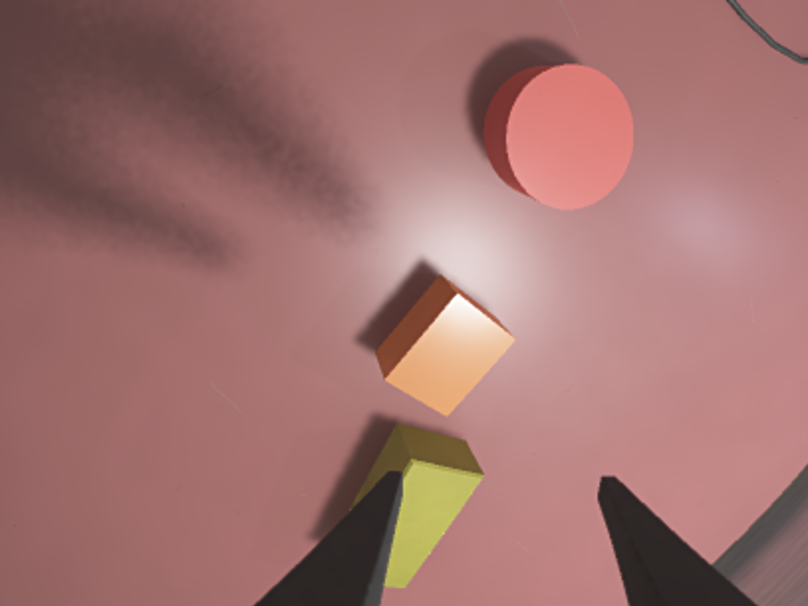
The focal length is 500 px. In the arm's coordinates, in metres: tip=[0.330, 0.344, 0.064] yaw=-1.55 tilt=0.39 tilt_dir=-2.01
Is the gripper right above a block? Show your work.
Block: pixel (443, 346)
Spot straight below the gripper: (423, 344)
Offset right in the picture ≈ 0.008 m
Offset up in the picture ≈ -0.002 m
Picture right, in the arm's axes = (cos(yaw), sin(yaw)) = (cos(-1.55), sin(-1.55)) = (0.021, -1.000)
Picture up, in the arm's axes = (-sin(yaw), cos(yaw)) = (1.000, 0.021)
Move = offset right × picture right + offset up × picture up = 0.008 × (0.021, -1.000) + (-0.002) × (1.000, 0.021) = (-0.002, -0.008) m
New position = tip + move = (0.330, 0.344) + (-0.002, -0.008) = (0.328, 0.336) m
Distance to move = √((-0.002)² + (-0.008)²) = 0.008 m
Lined up (within 0.02 m)? 0.008 < 0.02, so yes
